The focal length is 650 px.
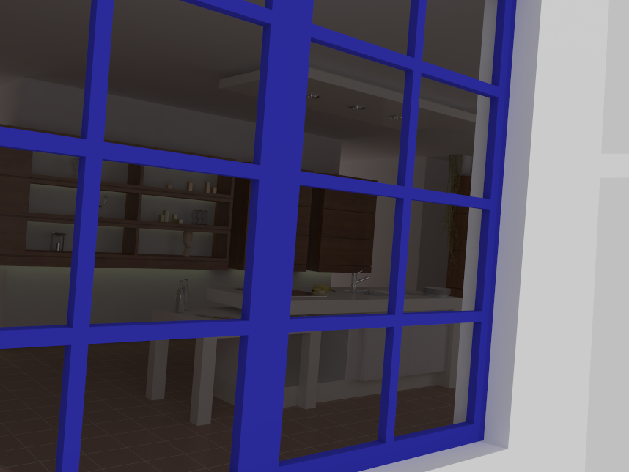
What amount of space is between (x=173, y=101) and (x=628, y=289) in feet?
16.9

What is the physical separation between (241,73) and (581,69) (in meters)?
3.44

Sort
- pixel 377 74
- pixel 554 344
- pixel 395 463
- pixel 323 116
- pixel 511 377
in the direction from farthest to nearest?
1. pixel 323 116
2. pixel 377 74
3. pixel 554 344
4. pixel 511 377
5. pixel 395 463

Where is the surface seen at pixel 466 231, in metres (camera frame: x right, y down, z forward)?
(1.60, -0.04, 6.89)

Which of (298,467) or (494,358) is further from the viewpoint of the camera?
(494,358)

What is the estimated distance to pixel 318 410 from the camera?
4.74m

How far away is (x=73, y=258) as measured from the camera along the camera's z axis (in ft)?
3.82

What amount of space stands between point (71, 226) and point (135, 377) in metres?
1.77

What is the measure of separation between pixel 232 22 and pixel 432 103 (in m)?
2.14

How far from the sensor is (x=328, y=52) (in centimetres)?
433

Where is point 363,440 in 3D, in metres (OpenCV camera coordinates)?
(0.31, 1.30, 4.14)

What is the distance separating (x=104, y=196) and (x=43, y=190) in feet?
1.80

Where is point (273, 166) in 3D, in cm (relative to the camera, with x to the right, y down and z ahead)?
(-9, -15, 142)

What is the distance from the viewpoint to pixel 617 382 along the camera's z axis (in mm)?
2373

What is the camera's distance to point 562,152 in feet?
6.70

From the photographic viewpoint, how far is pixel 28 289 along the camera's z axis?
6.01 meters

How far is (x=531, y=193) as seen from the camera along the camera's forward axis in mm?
1940

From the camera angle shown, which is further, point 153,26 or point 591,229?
point 153,26

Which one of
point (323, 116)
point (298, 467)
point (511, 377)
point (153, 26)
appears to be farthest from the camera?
point (323, 116)

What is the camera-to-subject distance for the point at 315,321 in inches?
60.2

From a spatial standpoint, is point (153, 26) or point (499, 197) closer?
point (499, 197)

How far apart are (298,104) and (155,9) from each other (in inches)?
102

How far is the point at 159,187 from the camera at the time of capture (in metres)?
6.41
